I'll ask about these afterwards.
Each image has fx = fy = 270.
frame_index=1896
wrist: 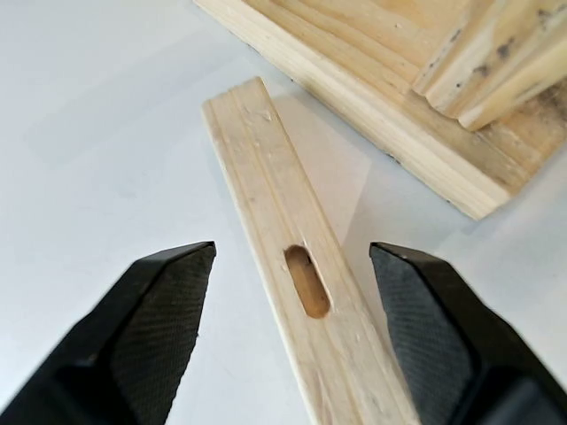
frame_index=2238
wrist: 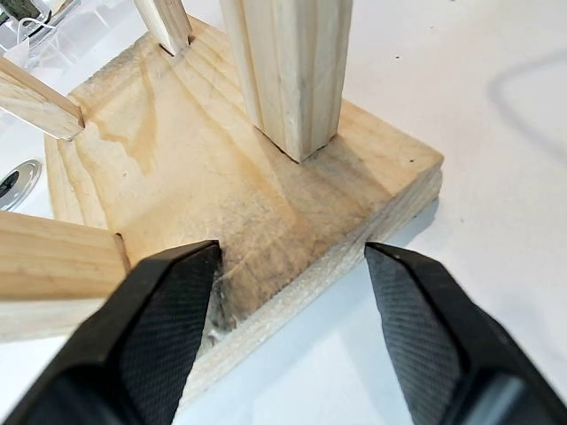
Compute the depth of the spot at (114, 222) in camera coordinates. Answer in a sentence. The depth at the spot at (114, 222) is 13.2 centimeters.
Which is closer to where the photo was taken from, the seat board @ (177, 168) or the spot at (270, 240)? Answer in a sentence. Checking the seat board @ (177, 168) against the spot at (270, 240), the one with less depth is the spot at (270, 240).
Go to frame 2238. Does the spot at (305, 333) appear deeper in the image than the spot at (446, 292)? yes
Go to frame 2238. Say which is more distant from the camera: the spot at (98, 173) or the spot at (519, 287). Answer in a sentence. Of the spot at (98, 173) and the spot at (519, 287), the one with the larger depth is the spot at (98, 173).
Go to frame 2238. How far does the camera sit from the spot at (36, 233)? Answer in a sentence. Measured from the camera, the spot at (36, 233) is 9.7 centimeters away.
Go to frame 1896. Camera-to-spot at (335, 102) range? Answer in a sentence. From where the picture was taken, the spot at (335, 102) is about 15.2 centimeters away.
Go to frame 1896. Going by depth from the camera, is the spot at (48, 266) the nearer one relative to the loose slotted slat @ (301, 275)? no
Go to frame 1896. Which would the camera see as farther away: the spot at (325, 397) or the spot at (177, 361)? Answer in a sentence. Of the spot at (325, 397) and the spot at (177, 361), the one with the larger depth is the spot at (325, 397).
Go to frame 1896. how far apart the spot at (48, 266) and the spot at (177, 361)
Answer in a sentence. The spot at (48, 266) and the spot at (177, 361) are 11.9 centimeters apart.
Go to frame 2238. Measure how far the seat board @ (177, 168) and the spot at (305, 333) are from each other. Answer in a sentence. A string stretched from the seat board @ (177, 168) to the spot at (305, 333) would measure 10.0 centimeters.
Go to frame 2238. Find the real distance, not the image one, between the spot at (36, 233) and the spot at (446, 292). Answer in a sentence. The vector from the spot at (36, 233) to the spot at (446, 292) has a length of 13.3 centimeters.
